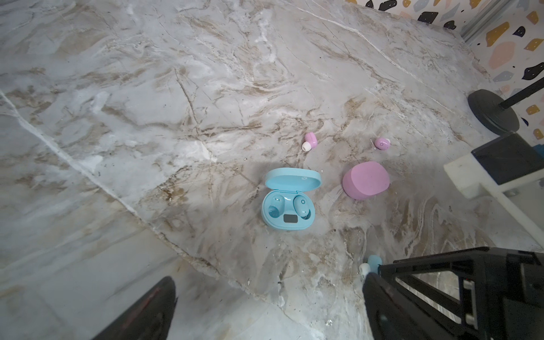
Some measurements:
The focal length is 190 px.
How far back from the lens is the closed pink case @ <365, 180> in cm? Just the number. 23.4
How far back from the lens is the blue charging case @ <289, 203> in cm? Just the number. 20.7
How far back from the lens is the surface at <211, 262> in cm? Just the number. 18.3
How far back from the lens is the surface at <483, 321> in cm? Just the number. 12.1
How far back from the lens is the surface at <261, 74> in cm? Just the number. 29.7
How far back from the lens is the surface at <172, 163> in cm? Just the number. 20.9
